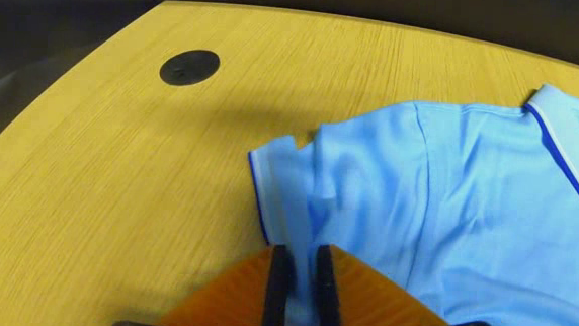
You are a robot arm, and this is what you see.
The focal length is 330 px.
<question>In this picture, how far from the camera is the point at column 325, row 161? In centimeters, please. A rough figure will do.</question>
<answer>18 centimeters</answer>
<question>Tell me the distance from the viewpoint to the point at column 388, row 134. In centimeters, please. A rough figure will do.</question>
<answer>18 centimeters</answer>
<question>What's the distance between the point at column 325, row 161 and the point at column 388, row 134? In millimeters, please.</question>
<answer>41 millimeters</answer>
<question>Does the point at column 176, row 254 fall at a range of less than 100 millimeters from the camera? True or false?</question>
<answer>False</answer>
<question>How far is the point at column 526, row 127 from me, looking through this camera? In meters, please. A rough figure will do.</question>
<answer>0.18 meters</answer>
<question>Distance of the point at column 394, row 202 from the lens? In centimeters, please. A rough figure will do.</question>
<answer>16 centimeters</answer>
